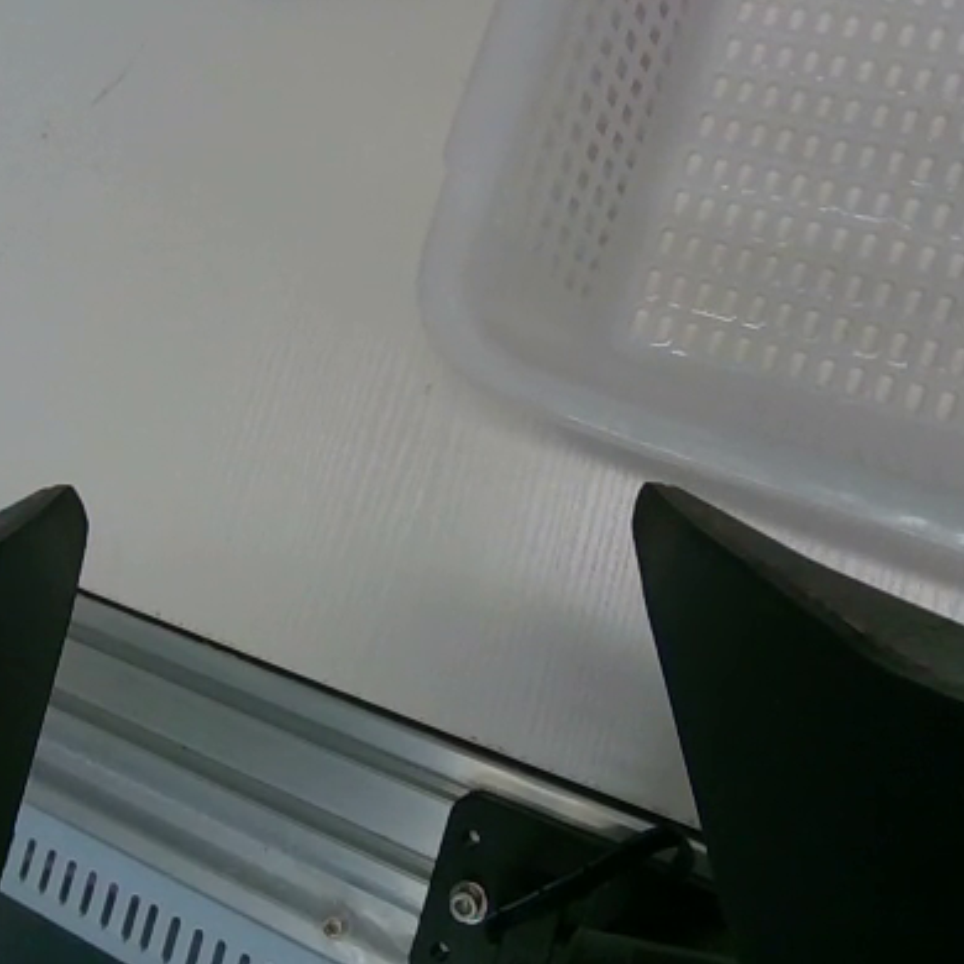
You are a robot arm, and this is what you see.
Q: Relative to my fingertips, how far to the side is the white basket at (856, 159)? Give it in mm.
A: right 179 millimeters
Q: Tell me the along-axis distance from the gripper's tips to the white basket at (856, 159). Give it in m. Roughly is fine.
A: about 0.20 meters
